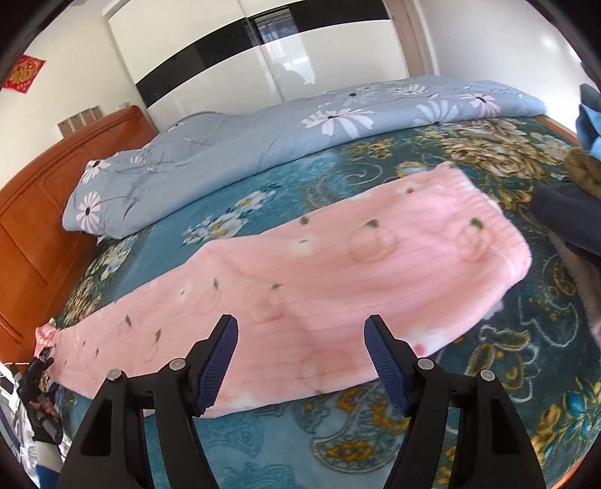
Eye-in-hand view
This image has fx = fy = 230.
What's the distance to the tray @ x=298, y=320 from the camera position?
not found

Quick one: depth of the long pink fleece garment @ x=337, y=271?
0.195 m

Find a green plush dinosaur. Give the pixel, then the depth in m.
no green plush dinosaur visible

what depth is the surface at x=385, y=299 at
0.165 m

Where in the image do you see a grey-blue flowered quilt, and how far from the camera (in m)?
x=263, y=139, 0.581 m

